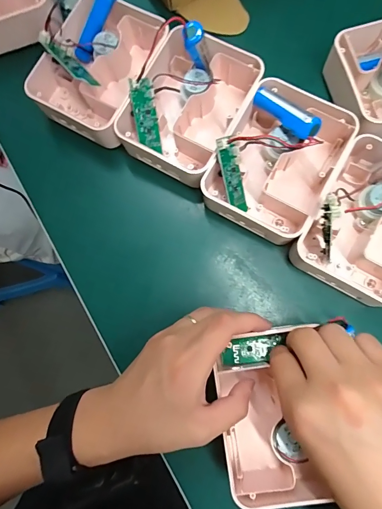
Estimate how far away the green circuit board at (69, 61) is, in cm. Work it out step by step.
Opposite edges: (40, 31), (96, 86)
True size ≈ 7.1 cm
Size in the image = √((96 - 40)² + (86 - 31)²) = 78 px
Focal length ≈ 340 px
Depth = focal length · true size / size in the image = 340 · 7.1 / 78 = 30.9 cm
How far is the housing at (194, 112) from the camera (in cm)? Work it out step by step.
Opposite edges: (226, 42), (151, 167)
True size ≈ 14.1 cm
Size in the image = √((226 - 151)² + (167 - 42)²) = 146 px
Depth = focal length · true size / size in the image = 340 · 14.1 / 146 = 32.8 cm
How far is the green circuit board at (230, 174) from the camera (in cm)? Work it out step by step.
Opposite edges: (225, 137), (236, 208)
True size ≈ 6.4 cm
Size in the image = √((236 - 225)² + (208 - 137)²) = 72 px
Depth = focal length · true size / size in the image = 340 · 6.4 / 72 = 30.2 cm
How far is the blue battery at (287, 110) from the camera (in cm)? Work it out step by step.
Opposite edges: (254, 96), (318, 132)
True size ≈ 6.4 cm
Size in the image = √((318 - 254)² + (132 - 96)²) = 73 px
Depth = focal length · true size / size in the image = 340 · 6.4 / 73 = 29.8 cm
